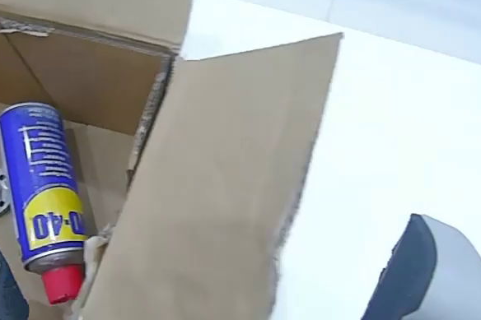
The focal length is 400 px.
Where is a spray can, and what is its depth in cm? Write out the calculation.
Position in the image: (38, 164)
Edge pixels: (27, 103), (64, 300)
Span in the image = √((64 - 27)² + (300 - 103)²) = 200 px
Real span ≈ 19.5 cm
Distance = focal length · real span / span in the image = 400 · 19.5 / 200 = 39.0 cm
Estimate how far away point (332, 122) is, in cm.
45.3
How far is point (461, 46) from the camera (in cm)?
120.4
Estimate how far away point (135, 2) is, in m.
0.289
